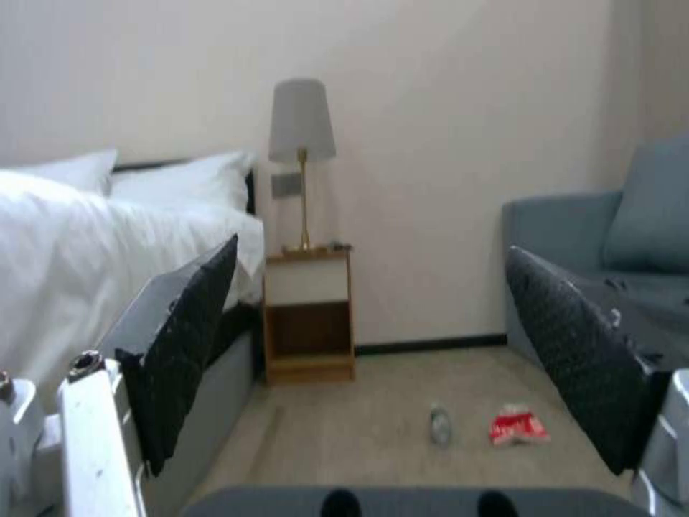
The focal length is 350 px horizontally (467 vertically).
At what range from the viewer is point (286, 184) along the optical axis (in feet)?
6.305

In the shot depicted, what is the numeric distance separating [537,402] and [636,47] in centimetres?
162.1

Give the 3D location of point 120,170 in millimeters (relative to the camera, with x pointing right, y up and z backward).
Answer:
(-1213, 344, -1883)

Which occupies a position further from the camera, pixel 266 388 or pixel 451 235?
pixel 451 235

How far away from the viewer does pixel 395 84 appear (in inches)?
74.40

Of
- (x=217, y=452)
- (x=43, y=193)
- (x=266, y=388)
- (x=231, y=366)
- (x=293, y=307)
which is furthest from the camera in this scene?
(x=293, y=307)

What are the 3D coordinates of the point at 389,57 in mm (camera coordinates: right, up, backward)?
(243, 798, -1886)

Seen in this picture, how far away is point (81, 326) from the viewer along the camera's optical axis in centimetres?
51.9

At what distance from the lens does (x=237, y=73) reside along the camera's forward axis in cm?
189.5

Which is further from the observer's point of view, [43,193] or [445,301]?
[445,301]

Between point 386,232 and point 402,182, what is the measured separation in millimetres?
220

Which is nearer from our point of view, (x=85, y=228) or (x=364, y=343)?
(x=85, y=228)

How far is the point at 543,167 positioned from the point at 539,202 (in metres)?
0.207

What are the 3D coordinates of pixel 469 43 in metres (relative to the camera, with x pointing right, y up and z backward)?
(0.671, 0.853, -1.876)

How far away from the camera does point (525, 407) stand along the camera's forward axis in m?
1.224

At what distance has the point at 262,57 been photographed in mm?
1891

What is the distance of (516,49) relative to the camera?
187.2cm

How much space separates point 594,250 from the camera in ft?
5.531

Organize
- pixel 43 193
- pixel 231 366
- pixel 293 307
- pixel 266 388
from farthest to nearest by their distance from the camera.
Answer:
pixel 293 307
pixel 266 388
pixel 231 366
pixel 43 193

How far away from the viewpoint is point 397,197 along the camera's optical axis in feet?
6.241

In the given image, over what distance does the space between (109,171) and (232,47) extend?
80.7 cm

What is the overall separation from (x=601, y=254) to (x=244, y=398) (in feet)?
5.610

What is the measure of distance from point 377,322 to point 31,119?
2.077 meters
